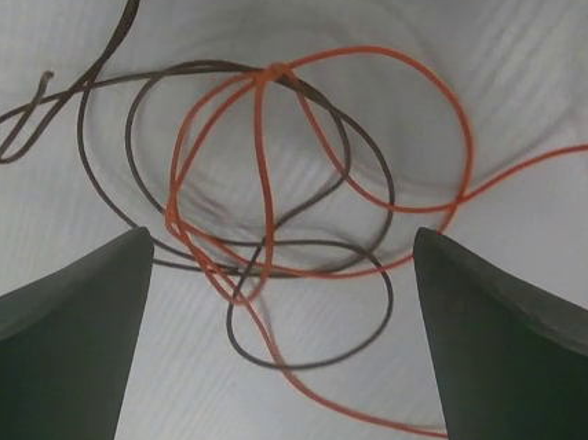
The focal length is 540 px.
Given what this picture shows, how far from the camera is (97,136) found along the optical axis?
0.608ft

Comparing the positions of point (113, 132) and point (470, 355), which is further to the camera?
point (113, 132)

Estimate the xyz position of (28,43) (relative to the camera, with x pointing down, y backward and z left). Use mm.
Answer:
(-59, -172, 88)

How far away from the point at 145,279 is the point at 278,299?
0.072 m

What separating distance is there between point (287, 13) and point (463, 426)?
119mm

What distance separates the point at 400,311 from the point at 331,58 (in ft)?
0.319

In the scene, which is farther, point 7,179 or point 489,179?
point 7,179

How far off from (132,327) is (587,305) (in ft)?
0.504

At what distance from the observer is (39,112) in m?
0.184

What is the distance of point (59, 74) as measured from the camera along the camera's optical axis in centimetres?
17.6

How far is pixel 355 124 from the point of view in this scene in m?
0.168

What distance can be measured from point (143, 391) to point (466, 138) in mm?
175

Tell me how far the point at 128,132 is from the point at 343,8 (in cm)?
8.3

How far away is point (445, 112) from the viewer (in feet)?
0.542

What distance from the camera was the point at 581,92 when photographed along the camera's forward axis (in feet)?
0.516

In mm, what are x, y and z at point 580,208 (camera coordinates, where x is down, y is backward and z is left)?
(-4, -174, -92)

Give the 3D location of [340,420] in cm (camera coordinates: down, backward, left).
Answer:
(8.5, -23.4, -2.0)

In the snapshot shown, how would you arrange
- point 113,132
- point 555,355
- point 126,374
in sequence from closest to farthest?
point 555,355
point 126,374
point 113,132

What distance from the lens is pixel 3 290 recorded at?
22.6 centimetres

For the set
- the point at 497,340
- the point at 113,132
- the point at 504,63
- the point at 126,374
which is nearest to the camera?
the point at 497,340

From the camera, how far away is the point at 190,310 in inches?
8.54

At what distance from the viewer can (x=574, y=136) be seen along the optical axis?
0.164 metres

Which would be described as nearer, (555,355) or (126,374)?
(555,355)
